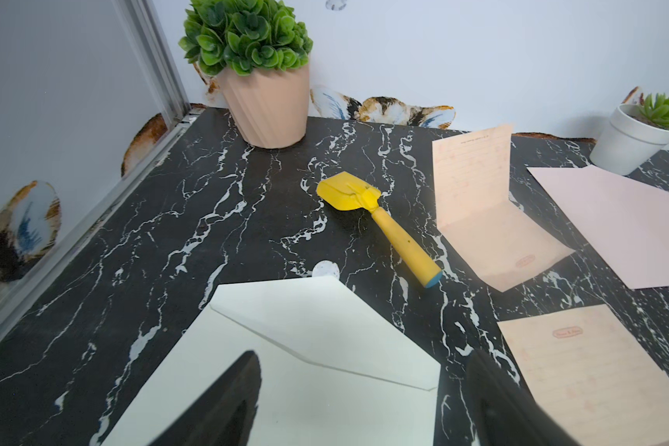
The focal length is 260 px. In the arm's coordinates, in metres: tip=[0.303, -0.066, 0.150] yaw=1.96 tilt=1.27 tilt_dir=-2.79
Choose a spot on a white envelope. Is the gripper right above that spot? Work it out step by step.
White envelope: pixel (306, 376)
Going straight down, the gripper lands at: (343, 434)
Error right in the picture ~ -0.033 m
Error up in the picture ~ 0.035 m
Picture right, in the arm's axes = (cos(yaw), sin(yaw)) = (cos(1.96), sin(1.96)) = (-0.379, 0.925)
Picture up, in the arm's axes = (-sin(yaw), cos(yaw)) = (-0.925, -0.379)
Move = error right * picture right + error up * picture up = -0.033 * (-0.379, 0.925) + 0.035 * (-0.925, -0.379) = (-0.020, -0.044) m
New position = tip + move = (0.303, -0.066) + (-0.020, -0.044) = (0.283, -0.110) m
Distance to move = sqrt((-0.020)**2 + (-0.044)**2) = 0.048 m
Lined up (within 0.02 m)? 0.048 >= 0.02, so no
